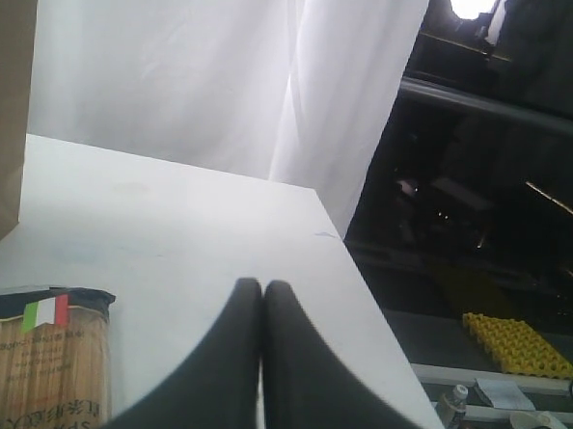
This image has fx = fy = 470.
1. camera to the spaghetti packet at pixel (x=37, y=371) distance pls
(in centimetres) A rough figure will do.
31 centimeters
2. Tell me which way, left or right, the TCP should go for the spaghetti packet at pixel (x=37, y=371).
left
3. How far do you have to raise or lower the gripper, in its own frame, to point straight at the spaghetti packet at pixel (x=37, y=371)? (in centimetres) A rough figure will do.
down by 15 centimeters
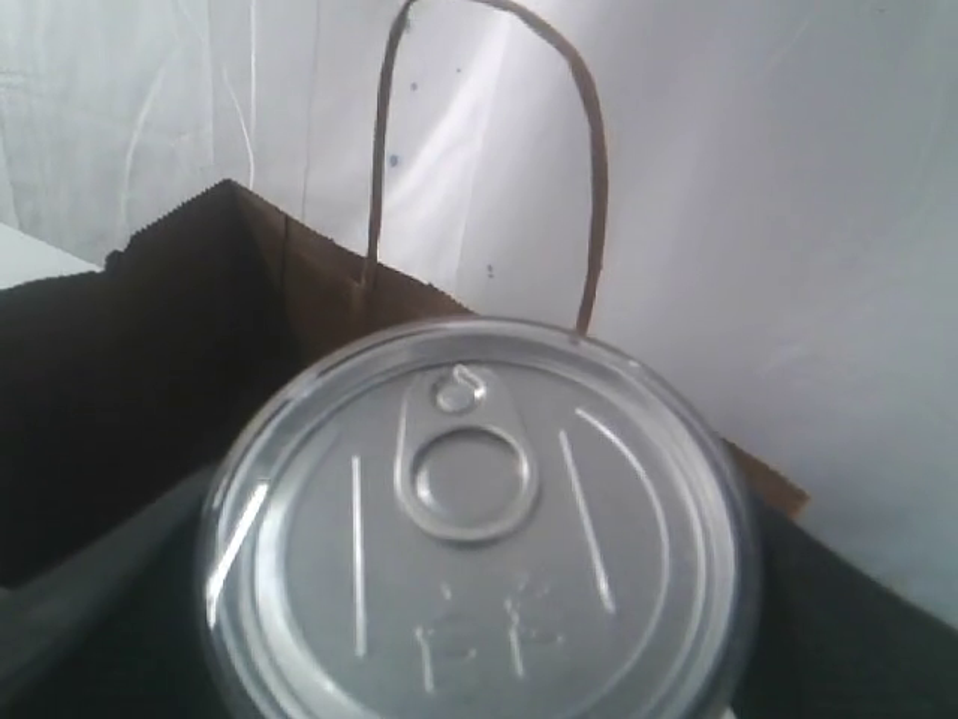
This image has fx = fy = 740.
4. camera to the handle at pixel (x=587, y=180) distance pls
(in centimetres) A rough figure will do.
52 centimeters
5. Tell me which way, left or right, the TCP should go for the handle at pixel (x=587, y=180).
right
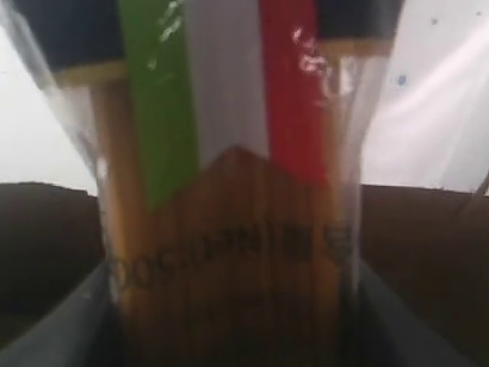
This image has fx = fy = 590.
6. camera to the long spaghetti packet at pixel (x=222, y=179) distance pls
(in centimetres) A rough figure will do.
8 centimeters
